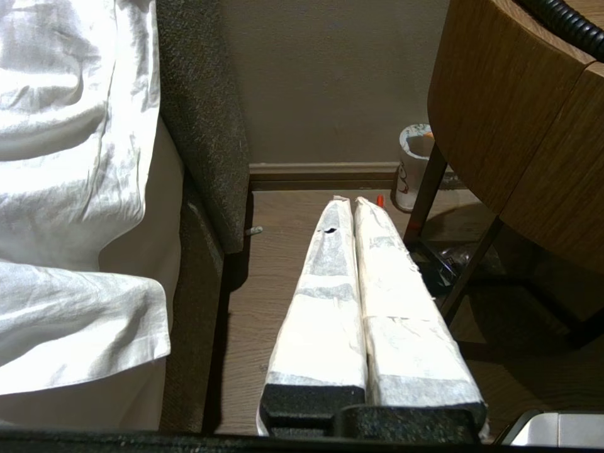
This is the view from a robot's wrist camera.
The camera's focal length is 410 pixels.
How far is the paper cup @ [413, 166] from where the picture was taken, in cm? Leave out the unit.
80.6

Tell me the distance between the camera and the spot at [533, 162]. Use cm. Leave out the unit.
31.1

Which one is more in the foreground, the spot at [352, 123] or the spot at [44, 223]?
spot at [44, 223]

State how much farther from the camera the spot at [569, 280] is than the spot at [30, 400]. Use cm. Leave out the unit.
63.0

How far is the spot at [470, 226] beyond the spot at [122, 333] as seen from the camera, in cm? Leave out the unit.
69.2

I'd like to know the distance between the paper cup @ [413, 166] and the spot at [44, 223]. Use cm. Leave out the unit.
69.3

Can you estimate how far the spot at [352, 123] is from the spot at [569, 280], in cm? Leave out the unit.
57.9

